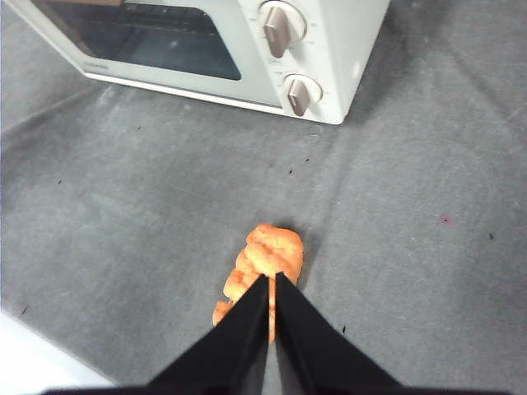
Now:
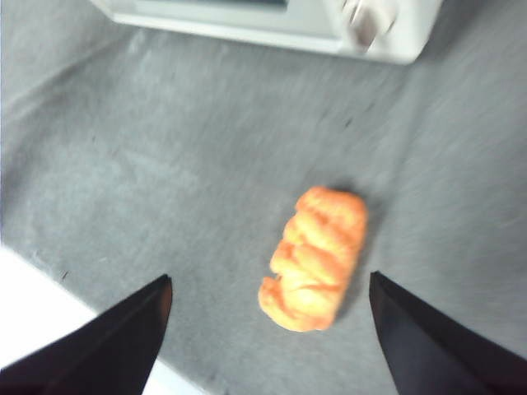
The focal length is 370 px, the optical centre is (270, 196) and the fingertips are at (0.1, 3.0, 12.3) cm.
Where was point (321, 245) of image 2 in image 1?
[266, 271]
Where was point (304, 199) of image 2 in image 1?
[253, 234]
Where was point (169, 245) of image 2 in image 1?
[130, 279]
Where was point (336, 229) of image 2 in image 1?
[278, 258]
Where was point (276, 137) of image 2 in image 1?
[230, 182]
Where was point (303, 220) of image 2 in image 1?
[252, 251]
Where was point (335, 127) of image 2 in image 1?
[280, 175]
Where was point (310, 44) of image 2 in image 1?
[258, 108]
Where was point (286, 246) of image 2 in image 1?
[237, 273]
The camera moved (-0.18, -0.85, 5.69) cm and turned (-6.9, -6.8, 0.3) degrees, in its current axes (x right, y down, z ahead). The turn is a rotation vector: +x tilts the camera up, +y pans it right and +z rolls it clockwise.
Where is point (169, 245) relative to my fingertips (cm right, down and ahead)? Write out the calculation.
Match in image 1: (130, 279)
Lens distortion: small, but the shift is too small to rely on once the turn is undone
Depth ~ 35.7 cm
Right of the camera = (x - centre x) * depth / focal length = (169 - 270) * 35.7 / 370 = -9.7 cm
Down from the camera = (y - centre y) * depth / focal length = (245 - 196) * 35.7 / 370 = 4.7 cm
Offset = (right, down, depth) - fingertips = (-9.7, 4.7, 35.7) - (0.1, 3.0, 12.3) = (-9.8, 1.7, 23.4) cm
If I closed now, would that point be between the fingertips? no
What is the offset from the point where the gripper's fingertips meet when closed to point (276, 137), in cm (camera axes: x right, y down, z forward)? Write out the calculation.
Match in image 1: (230, 182)
Lens distortion: small
Corrected for the turn = (230, 182) rotated by (6.9, 6.8, -0.3) degrees = (274, 137)
Disparity in x = 274 - 276 = -2 px, too small to triangulate
Depth ~ 34.7 cm
Right of the camera = (x - centre x) * depth / focal length = (276 - 270) * 34.7 / 370 = 0.6 cm
Down from the camera = (y - centre y) * depth / focal length = (137 - 196) * 34.7 / 370 = -5.5 cm
Offset = (right, down, depth) - fingertips = (0.6, -5.5, 34.7) - (0.1, 3.0, 12.3) = (0.5, -8.5, 22.4) cm
If I closed now, would that point be between the fingertips? no
